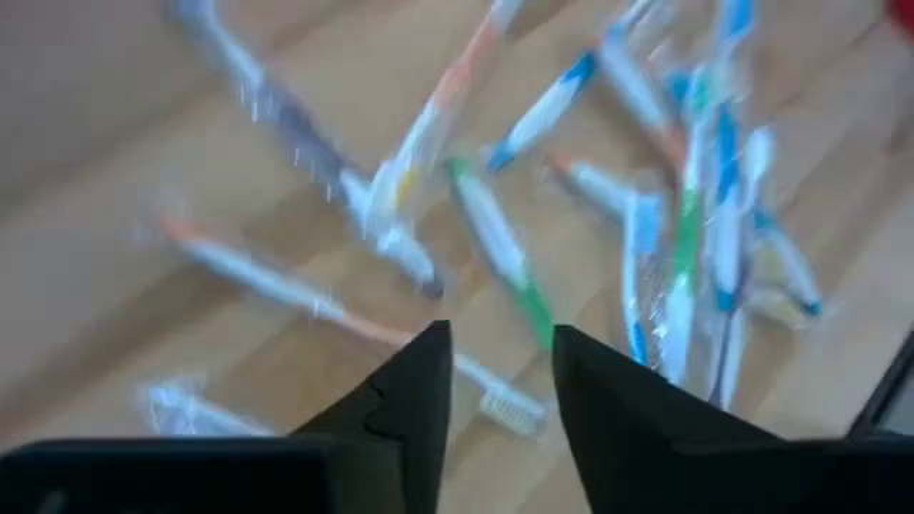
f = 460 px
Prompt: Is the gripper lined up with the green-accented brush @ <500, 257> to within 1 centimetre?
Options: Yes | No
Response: No

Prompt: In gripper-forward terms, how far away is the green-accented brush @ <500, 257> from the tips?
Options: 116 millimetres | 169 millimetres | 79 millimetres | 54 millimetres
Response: 116 millimetres

